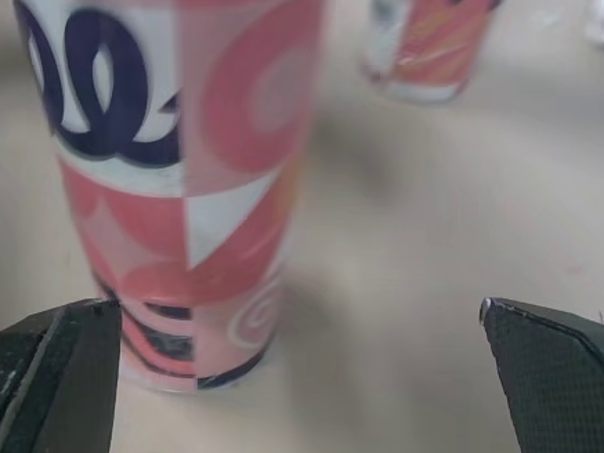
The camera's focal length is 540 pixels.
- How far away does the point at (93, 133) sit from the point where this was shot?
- about 4.2 in
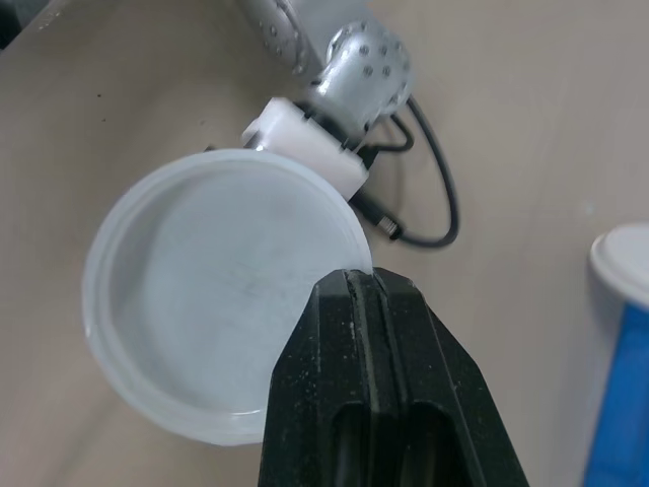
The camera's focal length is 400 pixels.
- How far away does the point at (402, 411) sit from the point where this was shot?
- about 2.2 in
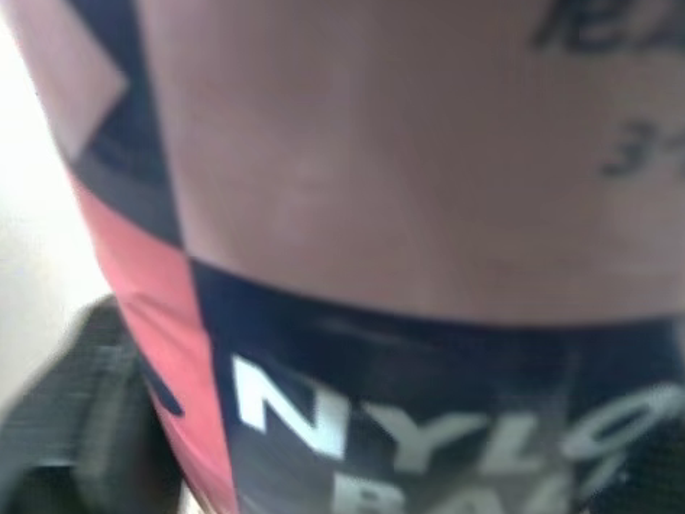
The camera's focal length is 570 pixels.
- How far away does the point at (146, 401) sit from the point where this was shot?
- about 2.4 in
